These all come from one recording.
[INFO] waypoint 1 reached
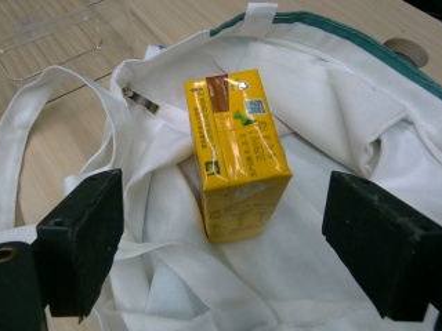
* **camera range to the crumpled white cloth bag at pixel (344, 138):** 241 millimetres
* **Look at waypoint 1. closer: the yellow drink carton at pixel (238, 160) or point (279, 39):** the yellow drink carton at pixel (238, 160)
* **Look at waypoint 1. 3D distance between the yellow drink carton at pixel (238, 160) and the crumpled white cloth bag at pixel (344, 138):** 138 millimetres
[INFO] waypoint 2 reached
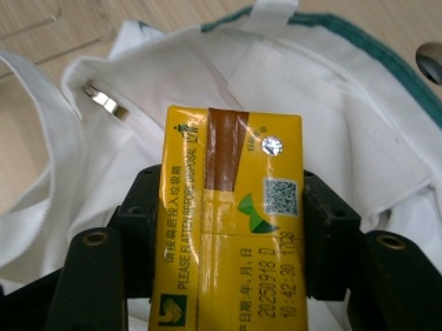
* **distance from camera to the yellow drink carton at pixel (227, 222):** 70 millimetres
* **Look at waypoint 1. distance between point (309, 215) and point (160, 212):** 114 millimetres
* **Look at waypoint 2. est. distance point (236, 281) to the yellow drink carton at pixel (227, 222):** 13 millimetres
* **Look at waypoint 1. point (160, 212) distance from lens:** 223 millimetres
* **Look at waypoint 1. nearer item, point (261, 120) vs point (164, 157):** point (261, 120)
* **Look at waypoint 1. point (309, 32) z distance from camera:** 255 millimetres
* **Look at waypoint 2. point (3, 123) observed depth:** 204 millimetres
